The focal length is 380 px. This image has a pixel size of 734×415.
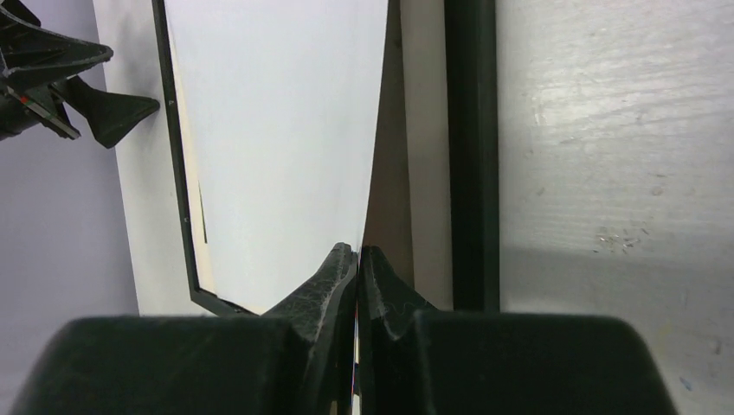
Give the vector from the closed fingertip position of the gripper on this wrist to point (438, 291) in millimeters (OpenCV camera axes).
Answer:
(40, 24, 36)

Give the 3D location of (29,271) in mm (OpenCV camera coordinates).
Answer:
(-503, 98, 558)

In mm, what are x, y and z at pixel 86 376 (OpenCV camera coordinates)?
(-23, 14, 30)

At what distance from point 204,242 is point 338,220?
0.199 m

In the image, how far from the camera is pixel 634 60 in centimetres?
12.1

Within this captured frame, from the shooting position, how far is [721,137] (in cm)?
10.9

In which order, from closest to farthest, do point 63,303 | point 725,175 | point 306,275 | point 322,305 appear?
1. point 322,305
2. point 725,175
3. point 306,275
4. point 63,303

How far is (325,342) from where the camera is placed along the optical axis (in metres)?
0.065

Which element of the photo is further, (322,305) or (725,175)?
(725,175)

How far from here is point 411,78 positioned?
0.183 meters

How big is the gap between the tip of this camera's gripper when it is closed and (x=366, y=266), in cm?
3.0

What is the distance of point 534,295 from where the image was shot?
0.154 meters

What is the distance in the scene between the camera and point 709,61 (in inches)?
4.28

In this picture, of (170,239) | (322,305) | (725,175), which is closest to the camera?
(322,305)

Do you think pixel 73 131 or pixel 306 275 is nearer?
pixel 306 275

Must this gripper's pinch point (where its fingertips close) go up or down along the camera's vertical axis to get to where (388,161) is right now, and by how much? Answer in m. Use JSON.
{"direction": "up", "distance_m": 0.040}

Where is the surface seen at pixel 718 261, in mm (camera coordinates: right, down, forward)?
(108, 17, 113)

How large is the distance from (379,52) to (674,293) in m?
0.158

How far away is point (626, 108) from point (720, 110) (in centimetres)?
2.3

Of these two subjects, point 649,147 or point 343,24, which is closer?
point 649,147

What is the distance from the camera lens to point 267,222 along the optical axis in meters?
0.282

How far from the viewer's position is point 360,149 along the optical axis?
0.207m

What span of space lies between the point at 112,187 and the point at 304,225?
53.3 centimetres

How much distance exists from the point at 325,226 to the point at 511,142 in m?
0.126

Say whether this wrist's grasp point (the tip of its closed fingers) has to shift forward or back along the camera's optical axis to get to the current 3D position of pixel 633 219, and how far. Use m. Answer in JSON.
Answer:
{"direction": "back", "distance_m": 0.022}

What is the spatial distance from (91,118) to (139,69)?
8.9 centimetres

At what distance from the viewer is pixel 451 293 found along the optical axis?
0.180 metres
